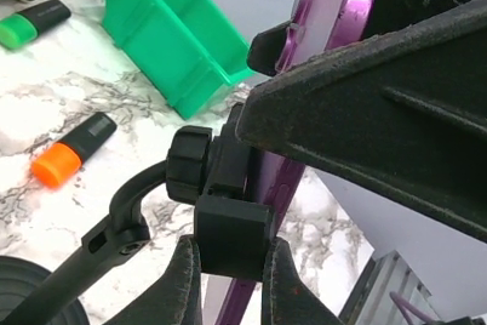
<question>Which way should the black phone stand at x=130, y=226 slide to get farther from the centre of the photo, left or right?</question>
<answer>left</answer>
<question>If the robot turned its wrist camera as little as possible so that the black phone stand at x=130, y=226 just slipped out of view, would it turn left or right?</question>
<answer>right</answer>
